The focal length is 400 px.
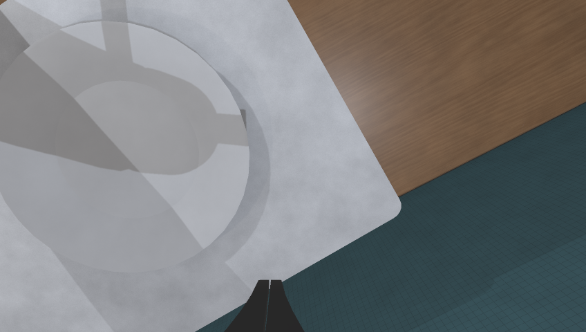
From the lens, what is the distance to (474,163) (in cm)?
115.6

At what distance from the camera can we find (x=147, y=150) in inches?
15.39

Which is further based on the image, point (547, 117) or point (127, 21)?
point (547, 117)

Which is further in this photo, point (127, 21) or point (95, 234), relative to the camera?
point (95, 234)

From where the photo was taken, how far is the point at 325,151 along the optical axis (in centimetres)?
40.4

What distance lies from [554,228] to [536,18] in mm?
529

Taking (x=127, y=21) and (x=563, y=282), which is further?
(x=563, y=282)

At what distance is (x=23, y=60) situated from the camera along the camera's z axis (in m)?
0.348

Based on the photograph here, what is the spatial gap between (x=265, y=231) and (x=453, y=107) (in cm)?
23.2

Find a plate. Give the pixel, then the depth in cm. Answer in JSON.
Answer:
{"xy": [120, 146], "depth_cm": 38.9}

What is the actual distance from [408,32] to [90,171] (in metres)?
0.340

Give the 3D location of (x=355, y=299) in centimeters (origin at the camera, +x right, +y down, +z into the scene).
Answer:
(13.6, 29.0, 86.3)

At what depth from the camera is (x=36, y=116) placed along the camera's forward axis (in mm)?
372

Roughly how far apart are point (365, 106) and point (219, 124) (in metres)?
0.145

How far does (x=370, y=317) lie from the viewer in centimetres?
78.8

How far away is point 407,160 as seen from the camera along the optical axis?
41.2 cm

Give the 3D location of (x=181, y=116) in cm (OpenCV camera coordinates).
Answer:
(-10.8, -4.8, 38.5)

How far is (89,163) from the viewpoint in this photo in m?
0.391
